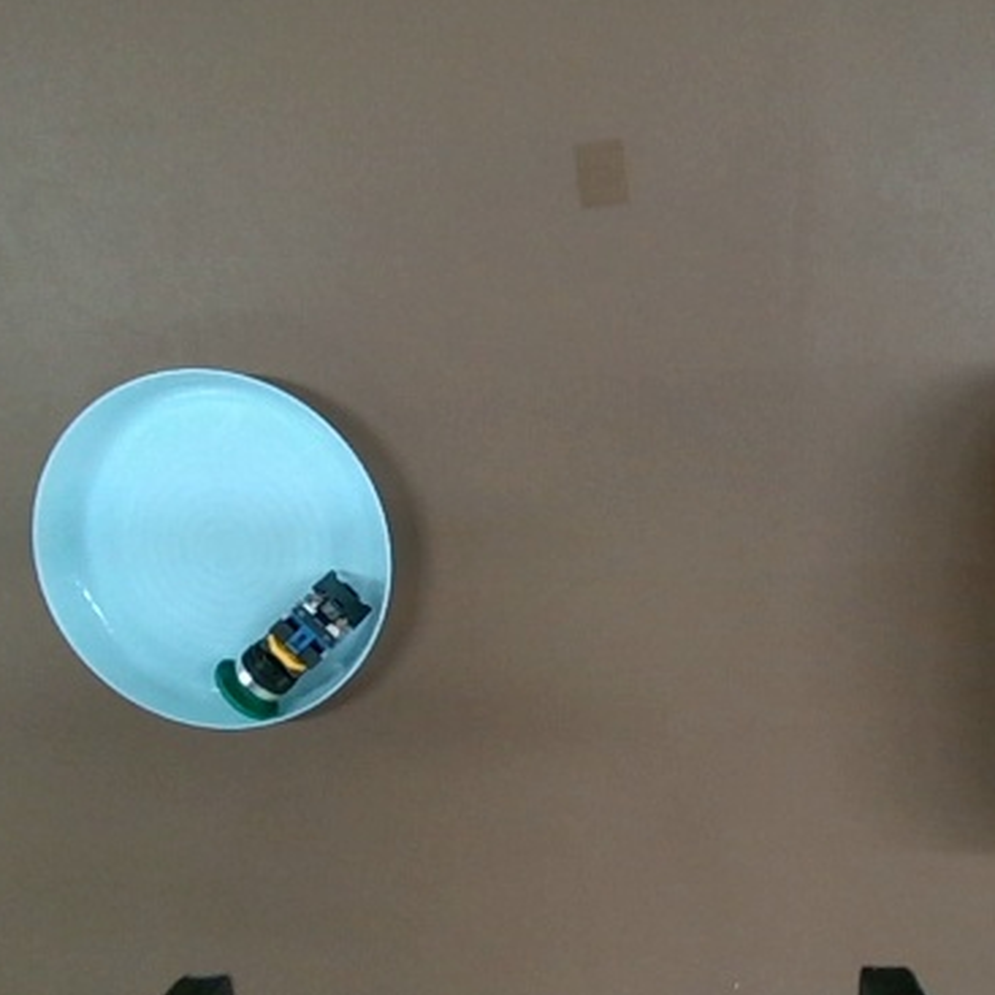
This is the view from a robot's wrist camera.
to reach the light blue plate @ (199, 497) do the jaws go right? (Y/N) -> N
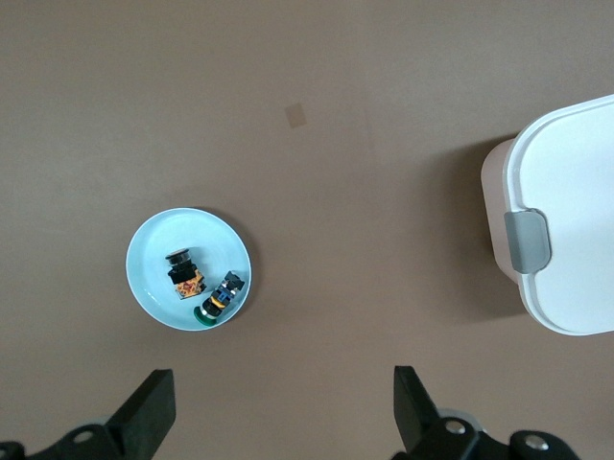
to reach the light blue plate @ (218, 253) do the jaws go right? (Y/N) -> N
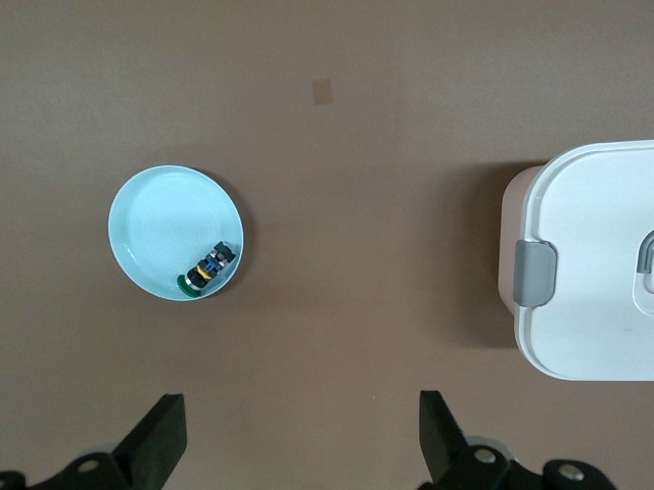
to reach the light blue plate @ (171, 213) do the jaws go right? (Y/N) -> N
